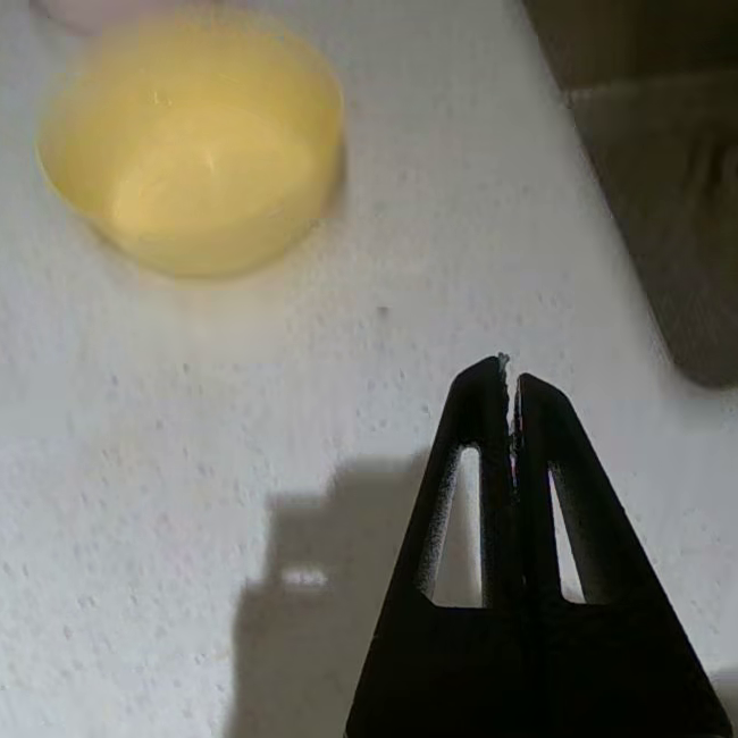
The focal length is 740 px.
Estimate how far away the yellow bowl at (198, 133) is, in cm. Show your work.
Physical span ≈ 13.3 cm
Endpoints: (91, 53), (314, 221)
Span in pixels = √((314 - 91)² + (221 - 53)²) = 279 px
Depth = focal length · physical span / span in pixels = 740 · 13.3 / 279 = 35.3 cm
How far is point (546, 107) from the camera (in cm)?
38.9
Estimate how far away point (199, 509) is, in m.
0.279
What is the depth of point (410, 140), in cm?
37.6
